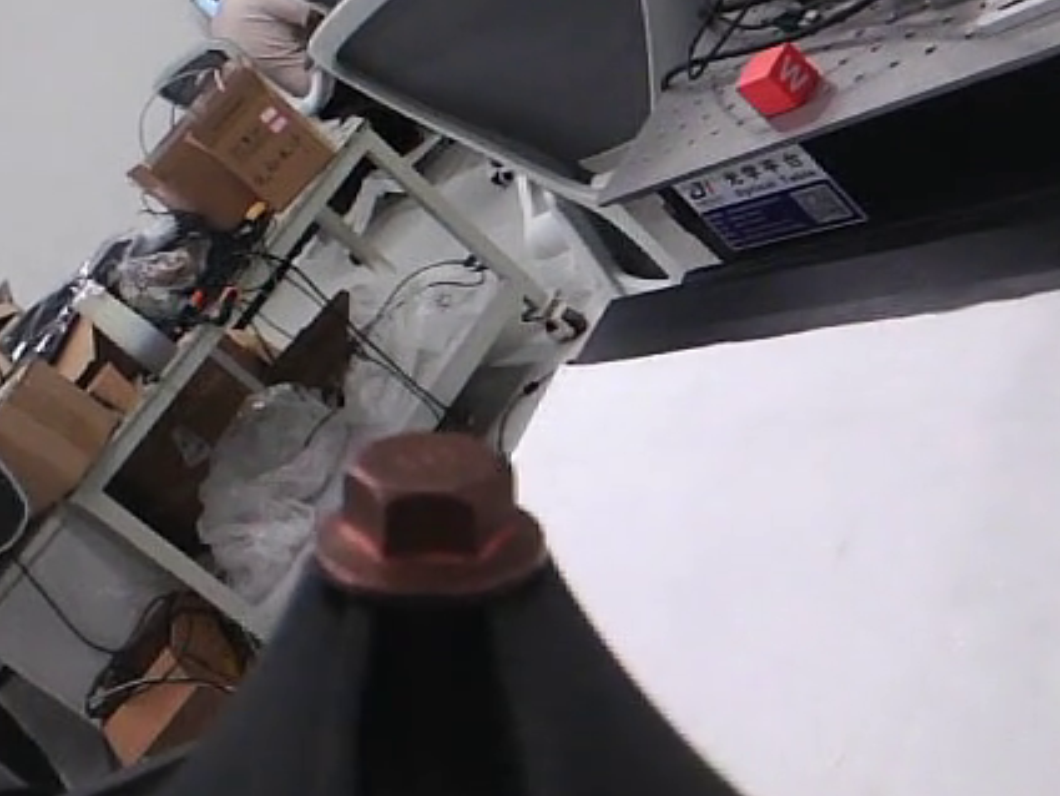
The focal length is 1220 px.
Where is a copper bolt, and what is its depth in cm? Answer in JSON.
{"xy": [430, 525], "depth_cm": 10.2}
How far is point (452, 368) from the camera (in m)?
2.293
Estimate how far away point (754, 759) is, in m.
0.461
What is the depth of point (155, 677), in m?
1.954
